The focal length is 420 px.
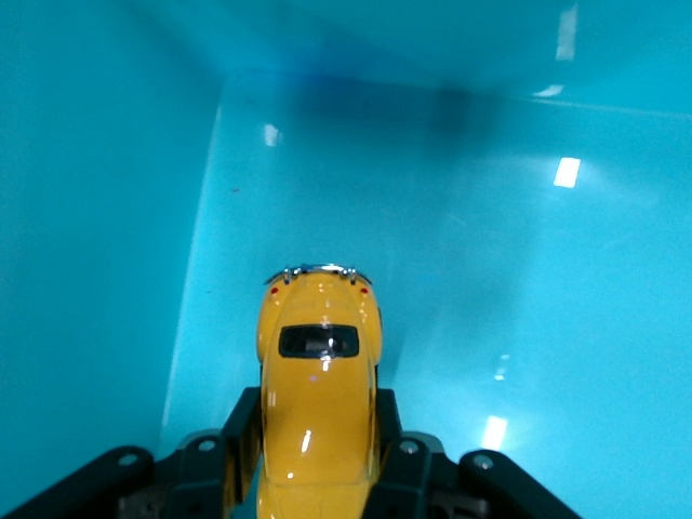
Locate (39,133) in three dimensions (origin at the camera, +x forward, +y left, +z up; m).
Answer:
(0.113, 0.084, 0.035)

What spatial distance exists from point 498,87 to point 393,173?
51mm

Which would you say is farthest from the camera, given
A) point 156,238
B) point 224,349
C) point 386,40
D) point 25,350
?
point 224,349

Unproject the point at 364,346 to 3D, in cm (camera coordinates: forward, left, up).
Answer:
(13.6, -0.5, -2.8)

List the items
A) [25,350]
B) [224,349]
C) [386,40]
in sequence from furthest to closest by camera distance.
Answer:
1. [224,349]
2. [386,40]
3. [25,350]

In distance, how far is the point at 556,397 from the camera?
159 mm

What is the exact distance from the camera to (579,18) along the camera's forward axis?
11.6 cm

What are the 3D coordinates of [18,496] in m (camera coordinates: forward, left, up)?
(0.129, 0.102, -0.073)

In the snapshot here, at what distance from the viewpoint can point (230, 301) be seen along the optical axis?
187 millimetres

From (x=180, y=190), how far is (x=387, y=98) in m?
0.09

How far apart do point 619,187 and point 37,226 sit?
0.19 m

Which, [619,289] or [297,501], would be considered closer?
[297,501]

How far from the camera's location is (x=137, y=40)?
0.452ft

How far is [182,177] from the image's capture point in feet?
0.57

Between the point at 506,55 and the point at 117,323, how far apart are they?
0.17 m

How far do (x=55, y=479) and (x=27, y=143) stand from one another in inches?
4.34

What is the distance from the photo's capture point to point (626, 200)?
0.15 meters

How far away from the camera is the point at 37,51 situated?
0.357 ft

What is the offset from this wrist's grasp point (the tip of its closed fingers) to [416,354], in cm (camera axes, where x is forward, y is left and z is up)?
(0.6, -3.9, 2.2)

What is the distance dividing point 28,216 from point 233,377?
104 mm

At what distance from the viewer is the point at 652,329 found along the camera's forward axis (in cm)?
15.2

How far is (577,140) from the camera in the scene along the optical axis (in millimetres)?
157

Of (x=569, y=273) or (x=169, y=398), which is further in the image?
(x=169, y=398)

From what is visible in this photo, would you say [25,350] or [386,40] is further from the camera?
[386,40]

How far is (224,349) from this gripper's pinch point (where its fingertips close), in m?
0.06

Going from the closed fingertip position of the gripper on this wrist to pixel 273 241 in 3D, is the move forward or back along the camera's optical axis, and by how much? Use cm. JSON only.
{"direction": "forward", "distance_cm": 1.9}

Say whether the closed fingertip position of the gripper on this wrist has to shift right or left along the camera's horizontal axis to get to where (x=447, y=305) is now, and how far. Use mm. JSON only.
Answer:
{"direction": "right", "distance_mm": 50}
